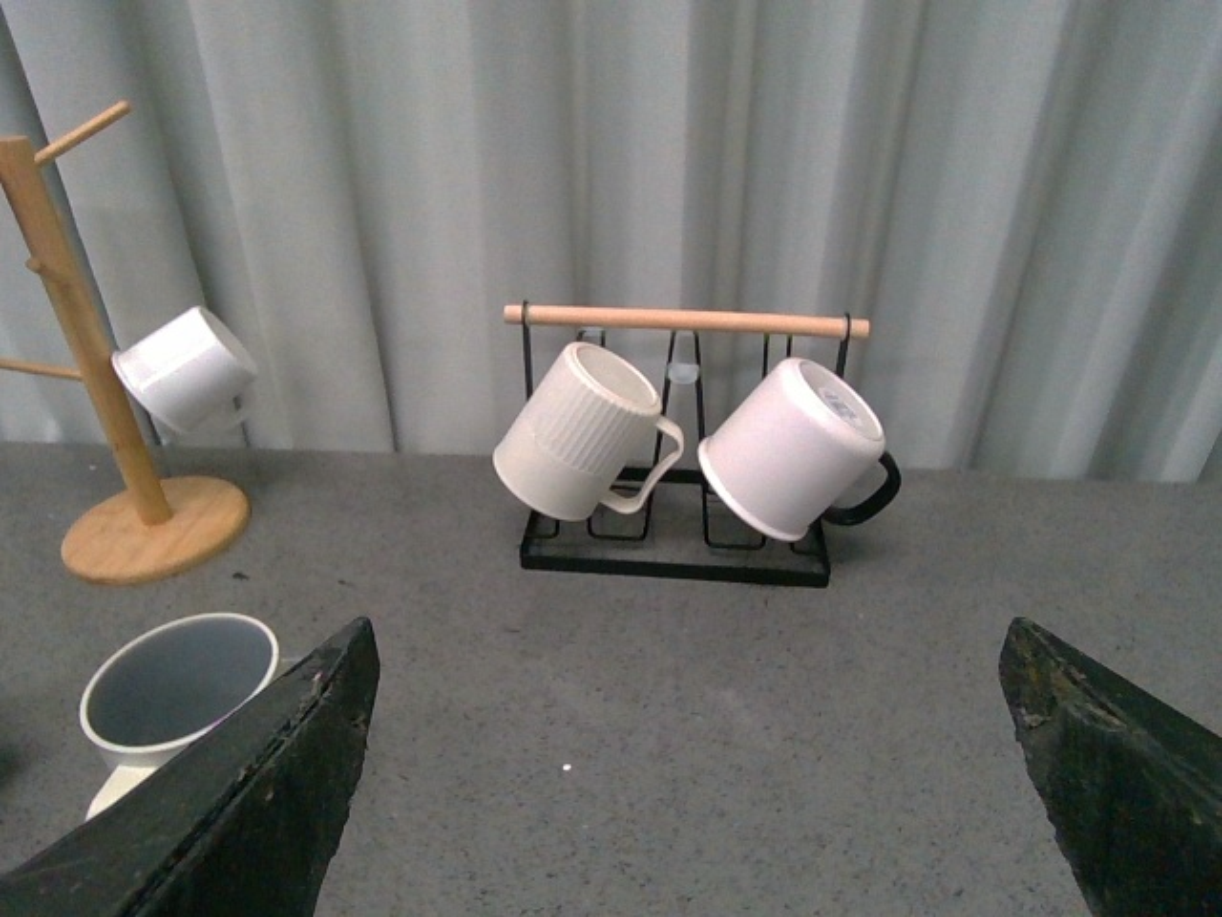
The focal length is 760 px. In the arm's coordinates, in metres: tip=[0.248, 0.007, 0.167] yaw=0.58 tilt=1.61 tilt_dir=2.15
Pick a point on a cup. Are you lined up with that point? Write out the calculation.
Cup: at (592, 411)
Spot straight below the gripper: below the image
Gap right in the image: about -0.026 m
Gap up in the image: about 0.355 m
Image right, in the arm's axes = (cos(yaw), sin(yaw)) = (cos(0.58), sin(0.58)) = (0.836, 0.548)
Image up, in the arm's axes = (-sin(yaw), cos(yaw)) = (-0.548, 0.836)
Move = gap right * image right + gap up * image up = -0.026 * (0.836, 0.548) + 0.355 * (-0.548, 0.836) = (-0.216, 0.283) m
New position = tip + move = (0.248, 0.007) + (-0.216, 0.283) = (0.032, 0.290) m
Length of the move = sqrt((-0.216)^2 + 0.283^2) = 0.356 m
Lined up (within 0.02 m)? 0.356 >= 0.02, so no
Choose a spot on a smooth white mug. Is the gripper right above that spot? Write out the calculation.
Smooth white mug: at (804, 434)
Spot straight below the gripper: below the image
Gap right in the image: about 0.102 m
Gap up in the image: about 0.334 m
Image right, in the arm's axes = (cos(yaw), sin(yaw)) = (cos(0.58), sin(0.58)) = (0.836, 0.548)
Image up, in the arm's axes = (-sin(yaw), cos(yaw)) = (-0.548, 0.836)
Move = gap right * image right + gap up * image up = 0.102 * (0.836, 0.548) + 0.334 * (-0.548, 0.836) = (-0.098, 0.335) m
New position = tip + move = (0.248, 0.007) + (-0.098, 0.335) = (0.150, 0.342) m
Length of the move = sqrt((-0.098)^2 + 0.335^2) = 0.349 m
Lined up (within 0.02 m)? 0.349 >= 0.02, so no
